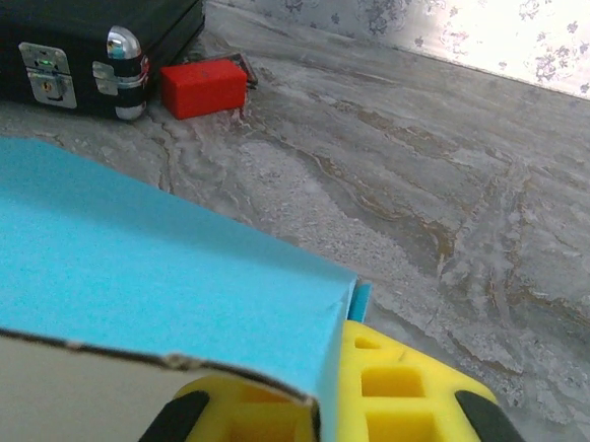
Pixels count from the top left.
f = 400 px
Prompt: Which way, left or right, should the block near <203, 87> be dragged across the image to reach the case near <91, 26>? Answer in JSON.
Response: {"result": "left"}

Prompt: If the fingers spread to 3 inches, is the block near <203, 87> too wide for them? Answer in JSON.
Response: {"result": false}

